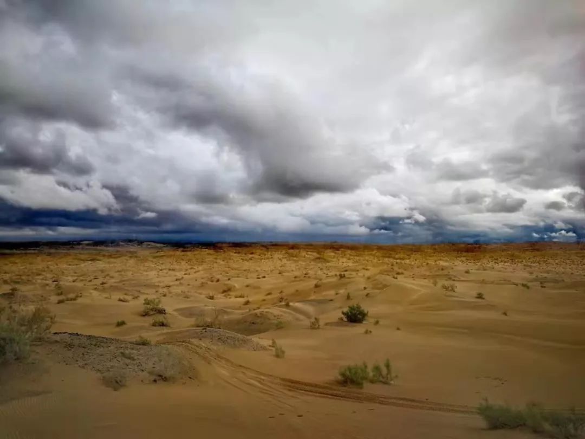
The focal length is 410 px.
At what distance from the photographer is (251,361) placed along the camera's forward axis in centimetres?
847

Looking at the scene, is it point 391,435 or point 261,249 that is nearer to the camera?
point 391,435

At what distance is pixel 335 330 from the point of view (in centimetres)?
1257

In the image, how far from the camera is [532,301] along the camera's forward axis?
1619cm

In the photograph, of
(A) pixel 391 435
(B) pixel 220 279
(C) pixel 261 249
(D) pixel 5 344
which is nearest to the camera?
(A) pixel 391 435

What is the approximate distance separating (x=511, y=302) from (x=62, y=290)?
21.0 m

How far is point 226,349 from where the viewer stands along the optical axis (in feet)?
29.8

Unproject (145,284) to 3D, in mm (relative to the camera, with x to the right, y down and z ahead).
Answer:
(-9075, 4028, 25219)

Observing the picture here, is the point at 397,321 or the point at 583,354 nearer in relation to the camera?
the point at 583,354

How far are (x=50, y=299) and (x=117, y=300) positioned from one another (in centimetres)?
289

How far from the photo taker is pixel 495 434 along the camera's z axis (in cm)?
461

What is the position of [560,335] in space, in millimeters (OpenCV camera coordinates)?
(6932, 2987, 10555)

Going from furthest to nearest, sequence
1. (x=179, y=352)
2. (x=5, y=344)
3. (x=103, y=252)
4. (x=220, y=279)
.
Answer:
(x=103, y=252) > (x=220, y=279) > (x=179, y=352) > (x=5, y=344)

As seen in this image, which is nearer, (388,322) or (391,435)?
(391,435)

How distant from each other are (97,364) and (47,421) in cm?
186

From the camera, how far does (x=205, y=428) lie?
4844 mm

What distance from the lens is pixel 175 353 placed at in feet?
25.0

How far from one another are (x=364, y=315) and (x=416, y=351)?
171 inches

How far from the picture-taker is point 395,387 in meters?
7.01

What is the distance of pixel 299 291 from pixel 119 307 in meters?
9.06

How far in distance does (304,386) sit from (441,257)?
48381 mm

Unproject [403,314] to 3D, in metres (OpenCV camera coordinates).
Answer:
(4.00, 3.39, 14.67)

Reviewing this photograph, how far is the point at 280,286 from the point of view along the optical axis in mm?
24594
